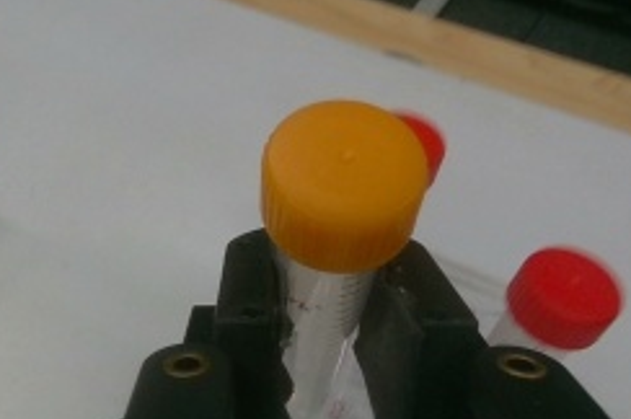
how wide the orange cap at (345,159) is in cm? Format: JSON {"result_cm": 1.6}
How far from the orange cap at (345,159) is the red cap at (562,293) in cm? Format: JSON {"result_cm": 8.1}
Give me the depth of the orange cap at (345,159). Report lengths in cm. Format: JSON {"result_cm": 5.7}
